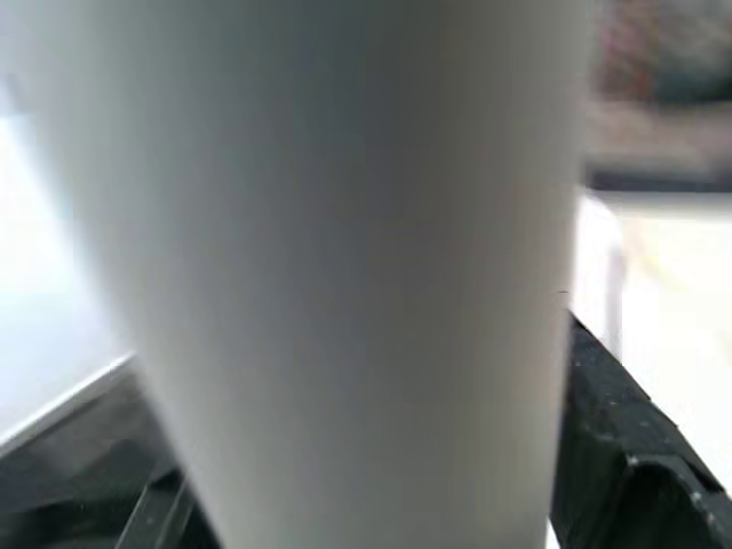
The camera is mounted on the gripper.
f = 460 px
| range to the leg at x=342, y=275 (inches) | 2.4 |
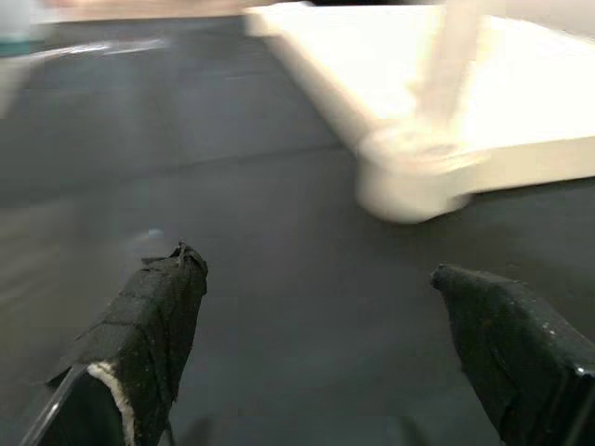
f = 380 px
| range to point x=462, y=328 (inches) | 3.6 |
